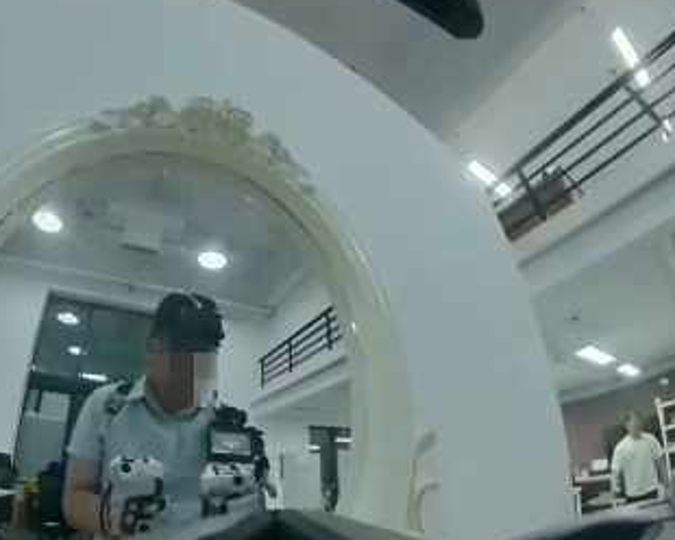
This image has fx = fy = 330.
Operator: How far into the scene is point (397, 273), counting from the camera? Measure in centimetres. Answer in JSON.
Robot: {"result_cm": 52.5}
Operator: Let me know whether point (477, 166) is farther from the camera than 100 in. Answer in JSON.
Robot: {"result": true}
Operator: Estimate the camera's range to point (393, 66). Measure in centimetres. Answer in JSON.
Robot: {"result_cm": 379.6}
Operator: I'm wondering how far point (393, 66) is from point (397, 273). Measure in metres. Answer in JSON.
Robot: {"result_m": 4.102}
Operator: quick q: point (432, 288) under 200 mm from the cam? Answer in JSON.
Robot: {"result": false}
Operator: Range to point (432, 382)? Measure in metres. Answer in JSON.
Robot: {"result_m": 0.445}
